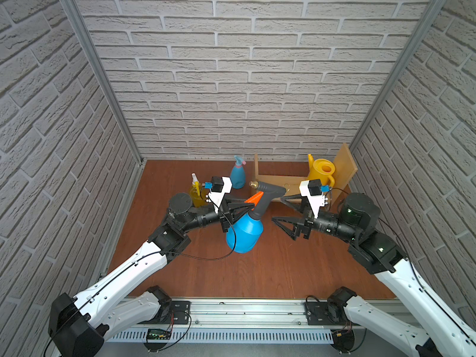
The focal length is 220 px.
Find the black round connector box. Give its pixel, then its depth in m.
(343, 339), 0.711 m
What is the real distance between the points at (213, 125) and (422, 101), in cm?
83.4
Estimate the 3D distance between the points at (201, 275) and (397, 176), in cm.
88.1
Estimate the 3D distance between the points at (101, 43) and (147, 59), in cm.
16.4
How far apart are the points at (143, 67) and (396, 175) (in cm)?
111.9
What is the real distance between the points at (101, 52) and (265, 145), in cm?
83.8
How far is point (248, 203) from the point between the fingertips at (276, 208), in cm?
8.1
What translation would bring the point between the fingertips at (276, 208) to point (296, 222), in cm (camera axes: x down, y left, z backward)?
2.3, -3.0, 8.4
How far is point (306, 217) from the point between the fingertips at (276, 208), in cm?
9.5
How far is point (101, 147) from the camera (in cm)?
90.6
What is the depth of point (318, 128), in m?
1.111
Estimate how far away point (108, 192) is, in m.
0.970
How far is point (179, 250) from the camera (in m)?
0.532
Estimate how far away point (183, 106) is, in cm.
101.3
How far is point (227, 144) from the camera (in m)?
1.186
